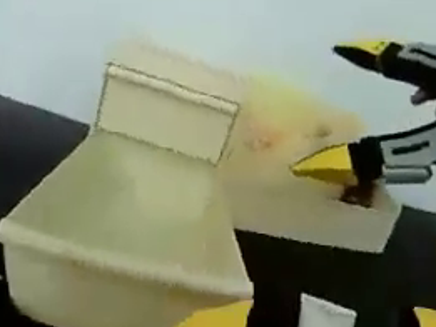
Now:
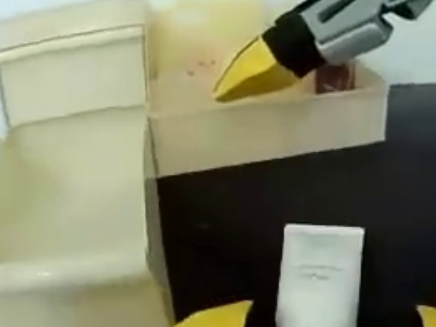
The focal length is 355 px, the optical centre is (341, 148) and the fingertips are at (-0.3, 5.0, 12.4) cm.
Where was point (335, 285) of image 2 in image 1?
out of view
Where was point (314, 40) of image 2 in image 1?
[383, 164]
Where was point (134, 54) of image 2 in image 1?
[224, 124]
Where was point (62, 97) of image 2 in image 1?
[153, 129]
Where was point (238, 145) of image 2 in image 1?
[272, 220]
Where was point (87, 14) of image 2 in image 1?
[201, 76]
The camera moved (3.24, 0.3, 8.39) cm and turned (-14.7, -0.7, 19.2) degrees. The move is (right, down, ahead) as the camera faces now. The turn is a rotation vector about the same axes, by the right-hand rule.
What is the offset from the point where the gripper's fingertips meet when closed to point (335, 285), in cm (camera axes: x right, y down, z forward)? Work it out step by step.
Same point in image 1: out of view, so can't triangulate
Depth ≈ 11.9 cm
Right of the camera ≈ -0.2 cm
Down from the camera ≈ 4.8 cm
Offset = (right, down, depth) - fingertips = (-0.2, 4.8, 11.9) - (-0.3, 5.0, 12.4) = (0.1, -0.2, -0.5) cm
Between the fingers? yes
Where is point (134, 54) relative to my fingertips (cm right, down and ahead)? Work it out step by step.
Same point in image 1: (224, 124)
Lens distortion: too large to triangulate
Depth ≈ 22.0 cm
Right of the camera ≈ -15.1 cm
Down from the camera ≈ -6.9 cm
Offset = (right, down, depth) - fingertips = (-15.1, -6.9, 22.0) - (-0.3, 5.0, 12.4) = (-14.8, -11.9, 9.6) cm
Between the fingers? no
